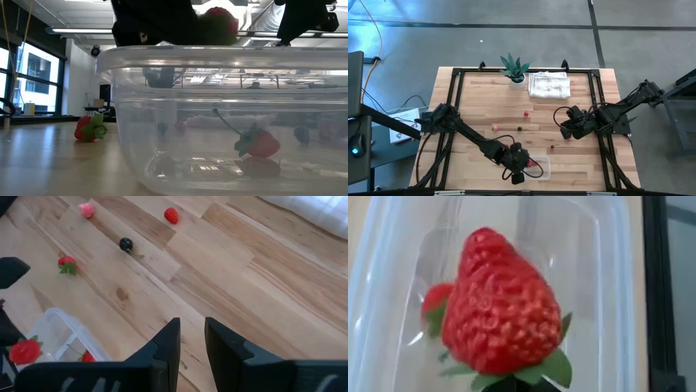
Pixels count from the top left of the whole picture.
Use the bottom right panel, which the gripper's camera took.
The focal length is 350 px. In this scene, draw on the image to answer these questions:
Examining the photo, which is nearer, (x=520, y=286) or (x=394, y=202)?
(x=520, y=286)

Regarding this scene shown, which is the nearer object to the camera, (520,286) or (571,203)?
(520,286)

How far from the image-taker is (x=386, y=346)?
174 mm

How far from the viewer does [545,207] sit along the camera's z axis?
0.790 ft

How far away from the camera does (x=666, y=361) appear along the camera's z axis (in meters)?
0.228

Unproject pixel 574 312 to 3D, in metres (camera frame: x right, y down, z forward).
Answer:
(0.032, 0.012, 0.218)

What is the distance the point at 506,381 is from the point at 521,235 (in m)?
0.148

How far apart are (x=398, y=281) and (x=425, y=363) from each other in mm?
48

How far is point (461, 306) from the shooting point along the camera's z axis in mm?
95

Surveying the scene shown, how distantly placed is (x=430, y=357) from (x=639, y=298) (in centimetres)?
14.3

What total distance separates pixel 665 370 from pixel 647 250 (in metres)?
0.085

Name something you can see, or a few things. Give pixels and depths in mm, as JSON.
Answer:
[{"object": "red strawberry", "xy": [501, 319], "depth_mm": 85}]

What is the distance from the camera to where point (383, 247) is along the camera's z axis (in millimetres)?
193

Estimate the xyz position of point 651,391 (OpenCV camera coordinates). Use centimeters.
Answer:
(7.9, 6.0, 21.6)

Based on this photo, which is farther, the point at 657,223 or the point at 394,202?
the point at 657,223

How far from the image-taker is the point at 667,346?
0.233m

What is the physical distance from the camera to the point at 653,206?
10.82 inches

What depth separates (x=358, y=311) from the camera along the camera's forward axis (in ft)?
0.576
